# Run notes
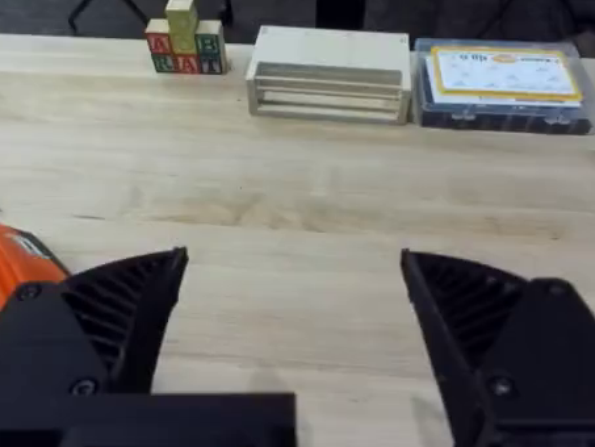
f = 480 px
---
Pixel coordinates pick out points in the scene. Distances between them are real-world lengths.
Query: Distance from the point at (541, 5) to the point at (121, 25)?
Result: 199.8 cm
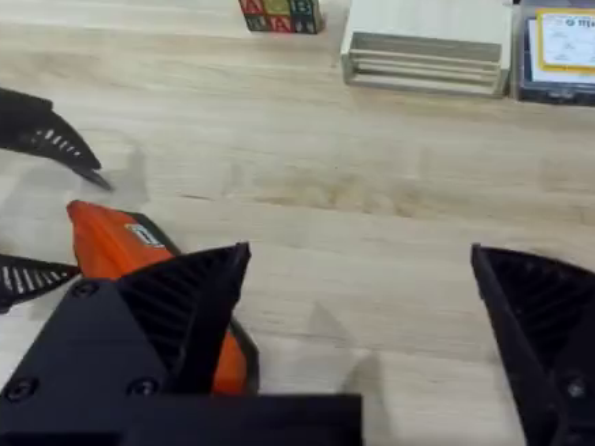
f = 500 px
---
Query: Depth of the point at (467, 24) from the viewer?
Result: 53.3 cm
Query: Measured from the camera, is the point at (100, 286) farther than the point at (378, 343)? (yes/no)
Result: No
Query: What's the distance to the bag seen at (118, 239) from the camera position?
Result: 44.4 cm
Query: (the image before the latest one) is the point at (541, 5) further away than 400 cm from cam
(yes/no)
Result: No
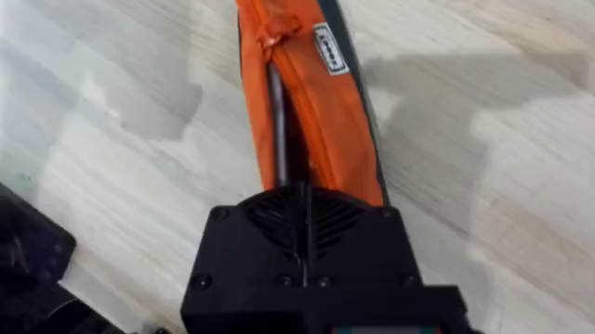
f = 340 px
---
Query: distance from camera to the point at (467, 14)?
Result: 24.5 cm
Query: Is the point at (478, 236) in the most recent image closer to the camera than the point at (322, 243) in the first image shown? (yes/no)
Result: Yes
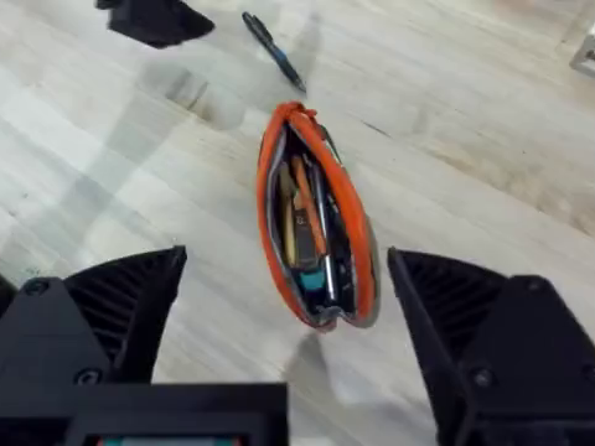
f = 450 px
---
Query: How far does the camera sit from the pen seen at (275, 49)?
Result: 55.6 cm
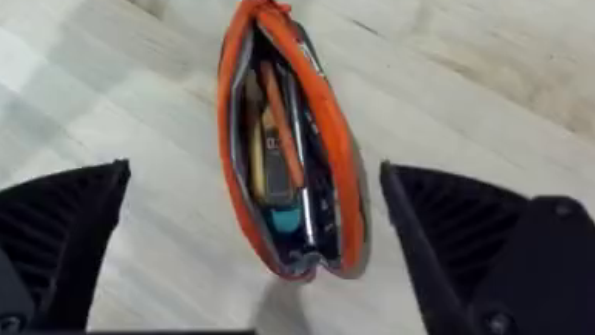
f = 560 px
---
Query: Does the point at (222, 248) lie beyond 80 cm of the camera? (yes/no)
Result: No
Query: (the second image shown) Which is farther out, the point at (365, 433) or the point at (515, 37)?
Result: The point at (515, 37)
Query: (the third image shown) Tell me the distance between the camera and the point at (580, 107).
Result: 24.2 cm
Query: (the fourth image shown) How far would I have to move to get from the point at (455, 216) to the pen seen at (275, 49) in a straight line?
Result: 29.3 cm
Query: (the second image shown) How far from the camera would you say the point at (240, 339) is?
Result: 48.1 cm
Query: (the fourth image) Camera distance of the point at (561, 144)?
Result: 47.6 cm
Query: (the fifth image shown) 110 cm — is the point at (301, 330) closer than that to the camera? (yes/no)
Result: Yes
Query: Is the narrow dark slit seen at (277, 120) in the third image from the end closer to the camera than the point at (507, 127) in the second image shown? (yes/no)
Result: Yes
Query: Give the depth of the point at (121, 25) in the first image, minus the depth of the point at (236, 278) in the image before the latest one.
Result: 174.8 cm
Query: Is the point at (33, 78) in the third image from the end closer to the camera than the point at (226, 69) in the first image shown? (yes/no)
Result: Yes
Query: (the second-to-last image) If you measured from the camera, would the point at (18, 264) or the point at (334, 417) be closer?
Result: The point at (334, 417)
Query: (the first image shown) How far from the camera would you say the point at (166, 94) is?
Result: 59.7 cm
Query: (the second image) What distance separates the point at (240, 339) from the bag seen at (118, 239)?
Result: 14.1 cm
